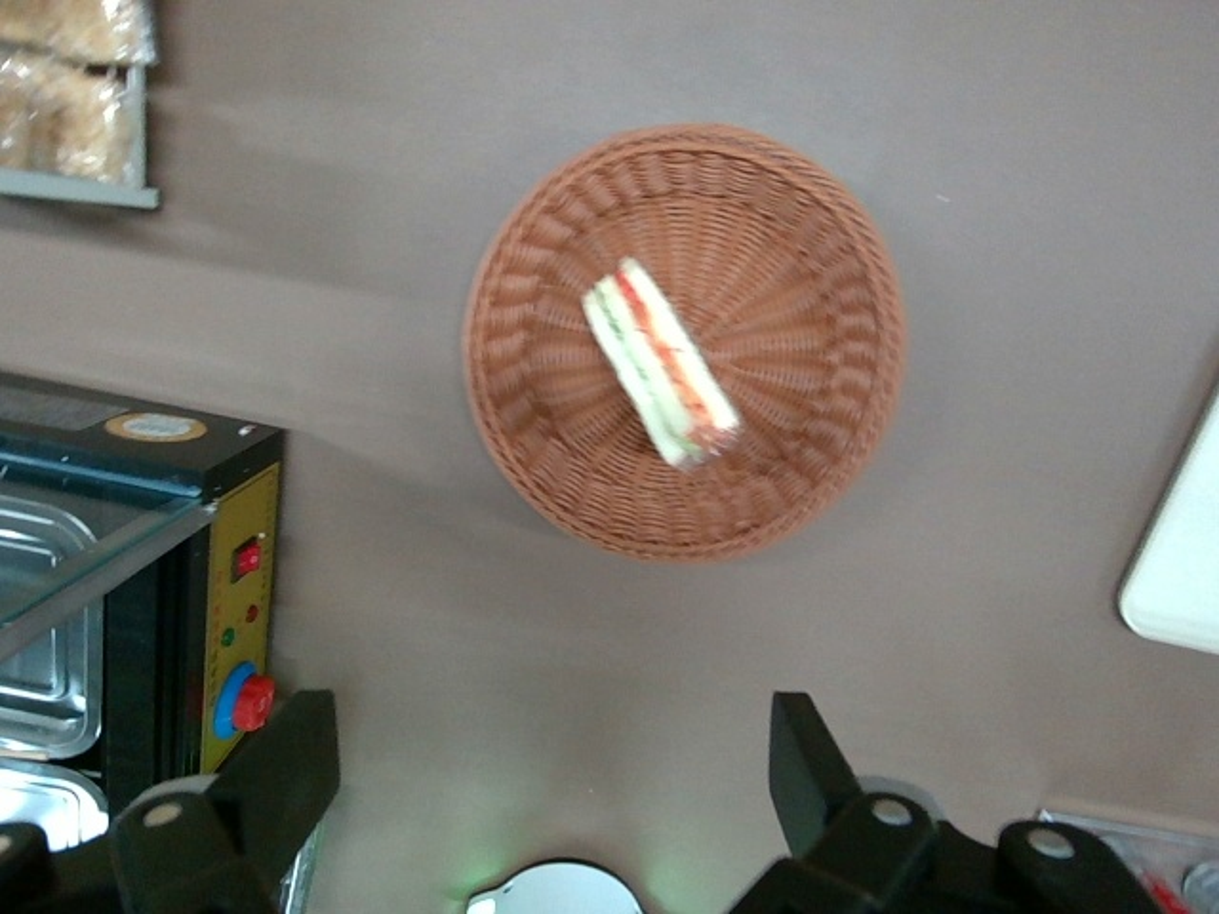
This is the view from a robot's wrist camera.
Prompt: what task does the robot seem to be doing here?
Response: Handling packaged food

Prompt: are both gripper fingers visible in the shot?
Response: Yes, both black fingers show at the bottom of the image.

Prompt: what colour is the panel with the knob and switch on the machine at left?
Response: The panel is yellow.

Prompt: check: width of the basket @ (534, 400) < 8.5 in?
Response: No.

